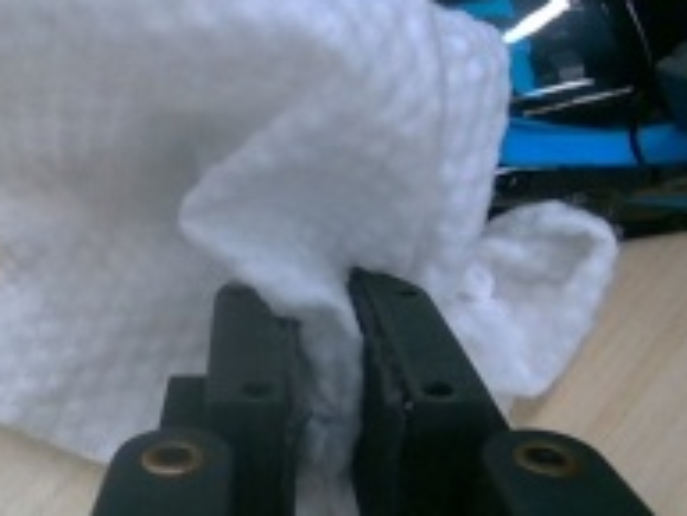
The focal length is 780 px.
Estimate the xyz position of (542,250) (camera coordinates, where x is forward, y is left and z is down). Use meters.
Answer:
(0.108, -0.026, -0.001)

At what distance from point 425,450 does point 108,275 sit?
1.76 inches

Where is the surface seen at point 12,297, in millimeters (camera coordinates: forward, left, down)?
(96, 43, 5)

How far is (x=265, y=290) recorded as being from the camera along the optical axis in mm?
82

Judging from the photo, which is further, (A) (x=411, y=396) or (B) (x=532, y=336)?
(B) (x=532, y=336)

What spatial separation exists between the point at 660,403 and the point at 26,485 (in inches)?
3.83

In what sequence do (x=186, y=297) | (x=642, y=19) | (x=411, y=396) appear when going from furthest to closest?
(x=642, y=19) > (x=186, y=297) > (x=411, y=396)

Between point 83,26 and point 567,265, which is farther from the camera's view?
point 567,265

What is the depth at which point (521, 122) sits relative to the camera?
4.57 inches

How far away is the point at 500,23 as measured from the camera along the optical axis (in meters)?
0.121

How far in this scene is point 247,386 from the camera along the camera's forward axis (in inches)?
2.76

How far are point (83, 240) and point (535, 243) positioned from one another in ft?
0.195

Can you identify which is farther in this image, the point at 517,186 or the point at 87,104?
the point at 517,186

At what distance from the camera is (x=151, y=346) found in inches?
3.59

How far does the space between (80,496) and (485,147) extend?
0.069 metres

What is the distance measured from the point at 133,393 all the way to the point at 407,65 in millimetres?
50

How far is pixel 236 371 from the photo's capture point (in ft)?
0.235

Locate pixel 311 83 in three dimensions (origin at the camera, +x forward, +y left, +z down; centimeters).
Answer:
(7.8, 0.3, -1.7)

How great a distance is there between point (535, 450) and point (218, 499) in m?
0.026

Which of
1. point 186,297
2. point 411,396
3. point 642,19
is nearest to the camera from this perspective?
point 411,396

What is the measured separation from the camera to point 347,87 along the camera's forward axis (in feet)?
0.260

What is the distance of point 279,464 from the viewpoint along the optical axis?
6.7 centimetres

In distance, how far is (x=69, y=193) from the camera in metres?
0.086
